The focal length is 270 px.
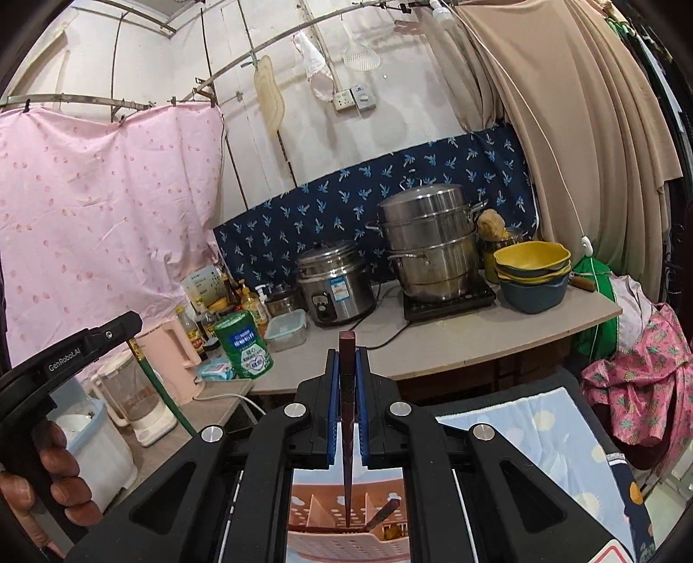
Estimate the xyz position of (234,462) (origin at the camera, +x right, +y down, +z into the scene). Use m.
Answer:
(-0.033, 0.050, 0.062)

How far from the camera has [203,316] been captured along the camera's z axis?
0.952 metres

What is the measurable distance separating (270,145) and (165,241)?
2.147 ft

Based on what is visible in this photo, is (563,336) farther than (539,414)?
Yes

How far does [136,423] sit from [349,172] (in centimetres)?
112.6

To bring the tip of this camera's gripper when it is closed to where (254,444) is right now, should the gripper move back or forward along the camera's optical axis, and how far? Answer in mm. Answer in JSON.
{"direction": "back", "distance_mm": 68}

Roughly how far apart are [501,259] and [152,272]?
1.196 m

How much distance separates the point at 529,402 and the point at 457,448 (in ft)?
1.553

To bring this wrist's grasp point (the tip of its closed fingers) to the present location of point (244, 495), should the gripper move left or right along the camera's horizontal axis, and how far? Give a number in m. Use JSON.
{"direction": "left", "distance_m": 0.025}

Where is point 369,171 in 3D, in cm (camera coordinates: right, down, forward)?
(8.3, -47.2, 98.4)

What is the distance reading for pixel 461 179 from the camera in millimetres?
935

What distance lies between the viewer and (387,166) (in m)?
0.965

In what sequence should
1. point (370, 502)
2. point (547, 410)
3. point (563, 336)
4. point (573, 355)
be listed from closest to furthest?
point (370, 502) < point (547, 410) < point (563, 336) < point (573, 355)

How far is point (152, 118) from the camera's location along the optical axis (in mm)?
742

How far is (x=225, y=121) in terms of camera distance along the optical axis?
108.4 cm

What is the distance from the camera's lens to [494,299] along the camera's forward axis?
74.2 cm

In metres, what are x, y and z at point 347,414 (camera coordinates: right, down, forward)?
(0.000, 0.057, 0.116)

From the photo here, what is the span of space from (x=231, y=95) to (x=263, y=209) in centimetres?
69.9

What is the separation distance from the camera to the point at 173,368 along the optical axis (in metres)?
0.619

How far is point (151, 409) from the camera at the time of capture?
1.722 ft

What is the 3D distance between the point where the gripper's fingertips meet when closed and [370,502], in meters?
0.227

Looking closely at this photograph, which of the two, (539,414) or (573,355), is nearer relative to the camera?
(539,414)

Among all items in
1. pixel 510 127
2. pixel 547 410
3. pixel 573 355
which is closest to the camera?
pixel 547 410

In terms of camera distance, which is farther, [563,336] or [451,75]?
[451,75]

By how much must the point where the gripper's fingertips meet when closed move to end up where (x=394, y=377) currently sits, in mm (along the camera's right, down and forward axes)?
(105, 160, 457)

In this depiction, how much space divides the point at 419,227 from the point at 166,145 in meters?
1.082

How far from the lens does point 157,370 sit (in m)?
0.584
